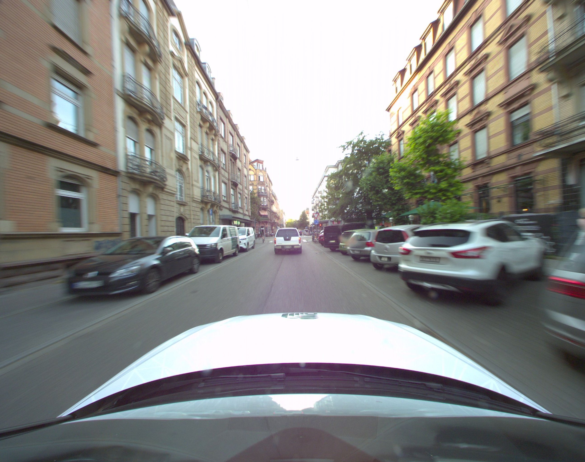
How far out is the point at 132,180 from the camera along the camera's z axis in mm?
10414

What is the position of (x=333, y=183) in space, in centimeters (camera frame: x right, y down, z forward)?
(474, -578, 2796)

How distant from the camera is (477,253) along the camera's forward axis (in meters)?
3.93

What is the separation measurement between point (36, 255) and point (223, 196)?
18915 mm

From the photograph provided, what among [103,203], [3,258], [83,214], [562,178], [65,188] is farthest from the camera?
[562,178]

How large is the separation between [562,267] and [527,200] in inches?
659

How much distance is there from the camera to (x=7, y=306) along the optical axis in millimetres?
4755

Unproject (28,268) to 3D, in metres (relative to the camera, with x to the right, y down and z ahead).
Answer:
(-7.62, 1.08, 6.23)

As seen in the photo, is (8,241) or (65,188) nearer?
(8,241)

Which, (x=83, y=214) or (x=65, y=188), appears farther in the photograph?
(x=83, y=214)

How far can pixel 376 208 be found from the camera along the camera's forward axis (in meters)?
25.5

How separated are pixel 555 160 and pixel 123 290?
17.5 metres

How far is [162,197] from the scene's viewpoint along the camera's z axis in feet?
42.0

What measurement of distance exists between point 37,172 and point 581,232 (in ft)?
37.9

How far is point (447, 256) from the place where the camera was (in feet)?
13.8

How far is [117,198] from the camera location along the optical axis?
9.63 metres

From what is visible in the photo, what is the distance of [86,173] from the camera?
8073 millimetres

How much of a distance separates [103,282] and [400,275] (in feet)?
21.7

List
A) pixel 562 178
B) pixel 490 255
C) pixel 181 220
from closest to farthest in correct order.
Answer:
1. pixel 490 255
2. pixel 562 178
3. pixel 181 220

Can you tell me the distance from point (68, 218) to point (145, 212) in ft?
11.7

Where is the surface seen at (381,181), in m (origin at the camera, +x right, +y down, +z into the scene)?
(9.32, -5.26, 24.18)

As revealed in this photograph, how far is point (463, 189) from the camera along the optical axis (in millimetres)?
13174

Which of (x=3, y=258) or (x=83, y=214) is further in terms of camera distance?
(x=83, y=214)
